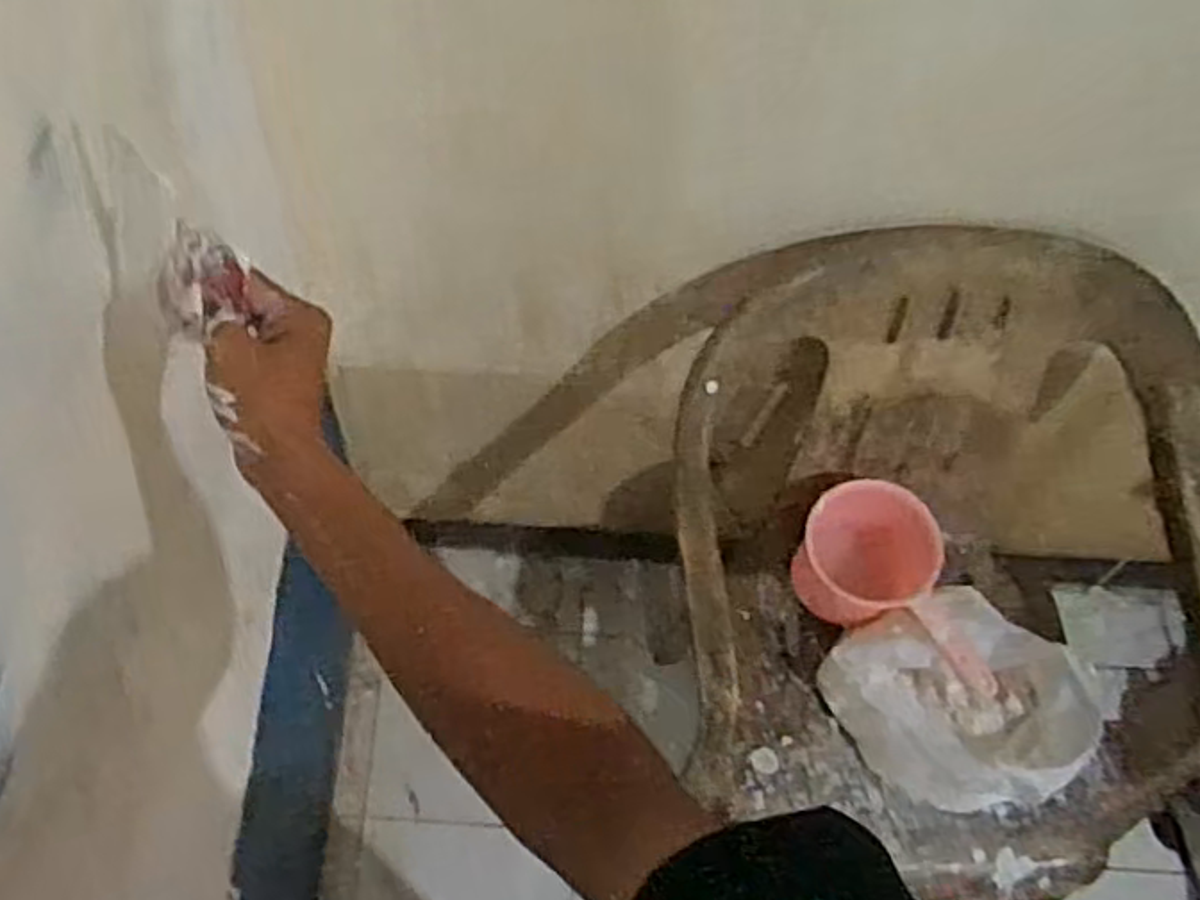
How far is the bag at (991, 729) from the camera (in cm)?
115.5
